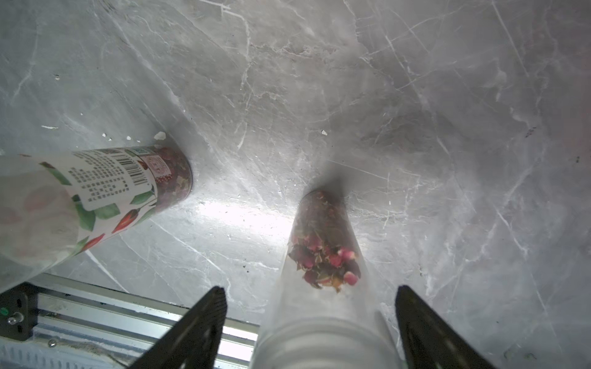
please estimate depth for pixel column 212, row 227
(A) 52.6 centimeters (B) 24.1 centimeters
B
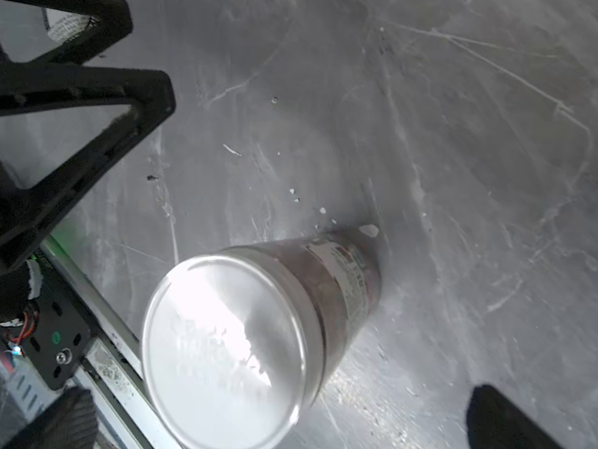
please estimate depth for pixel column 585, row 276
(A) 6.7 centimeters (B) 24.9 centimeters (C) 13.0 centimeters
B
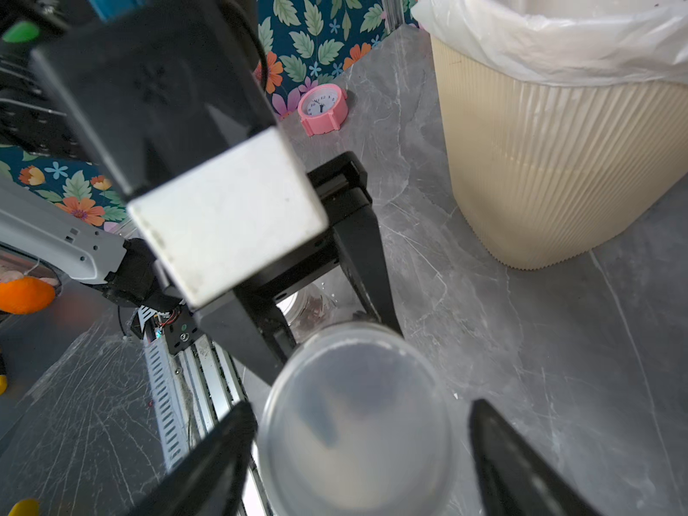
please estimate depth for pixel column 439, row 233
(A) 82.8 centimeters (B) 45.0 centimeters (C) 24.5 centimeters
B
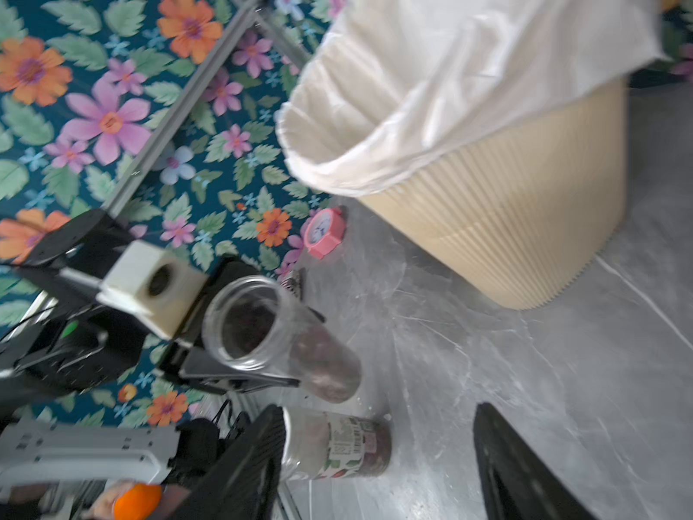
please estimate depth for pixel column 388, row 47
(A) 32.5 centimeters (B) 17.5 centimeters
A
